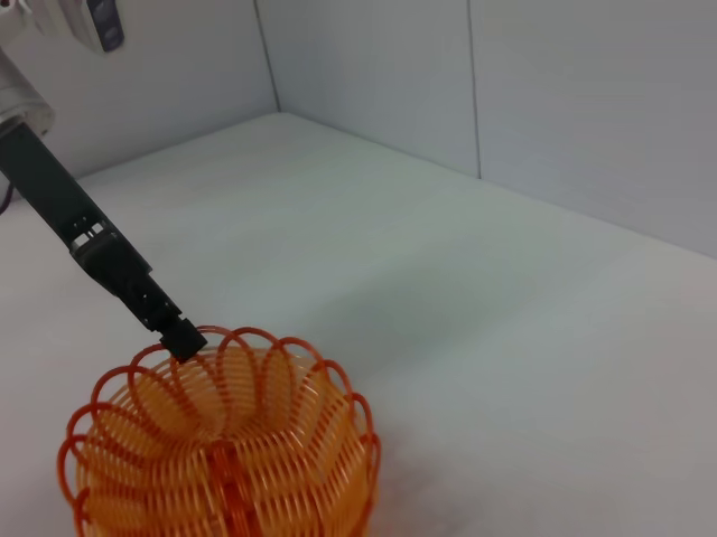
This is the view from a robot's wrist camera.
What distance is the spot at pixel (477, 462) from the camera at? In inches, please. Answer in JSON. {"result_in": 13.1}
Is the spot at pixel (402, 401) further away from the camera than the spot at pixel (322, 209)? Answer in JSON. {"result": false}
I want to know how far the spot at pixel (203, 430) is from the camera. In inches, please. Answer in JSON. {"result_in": 14.3}
